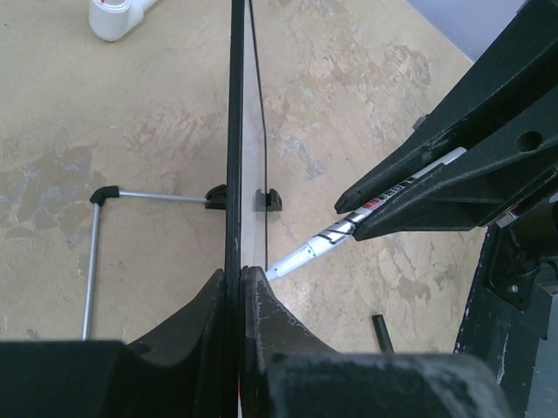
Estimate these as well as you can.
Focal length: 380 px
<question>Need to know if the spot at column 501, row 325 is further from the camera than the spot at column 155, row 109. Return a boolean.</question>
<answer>True</answer>
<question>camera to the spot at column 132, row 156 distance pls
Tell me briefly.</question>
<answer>13.2 in or so.</answer>
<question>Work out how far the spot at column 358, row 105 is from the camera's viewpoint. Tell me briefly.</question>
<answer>Close to 18.6 in.</answer>
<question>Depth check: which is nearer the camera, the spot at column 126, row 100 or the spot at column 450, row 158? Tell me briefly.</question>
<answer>It looks like the spot at column 450, row 158 is nearer.</answer>
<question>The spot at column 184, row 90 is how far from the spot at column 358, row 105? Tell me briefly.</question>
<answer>roughly 8.5 in</answer>
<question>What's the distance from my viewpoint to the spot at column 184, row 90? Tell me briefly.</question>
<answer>14.8 in, roughly.</answer>
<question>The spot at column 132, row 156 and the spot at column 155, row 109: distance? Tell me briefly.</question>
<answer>My estimate is 2.2 in.</answer>
